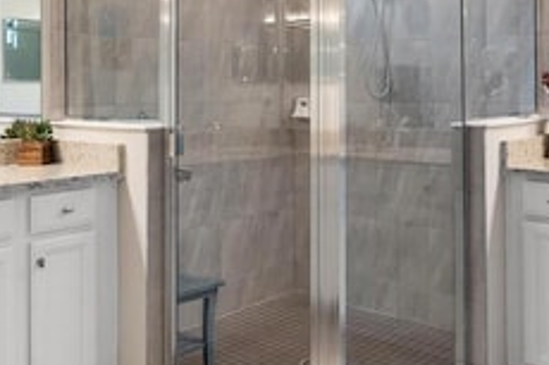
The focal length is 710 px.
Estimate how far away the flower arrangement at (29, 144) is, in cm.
295.9
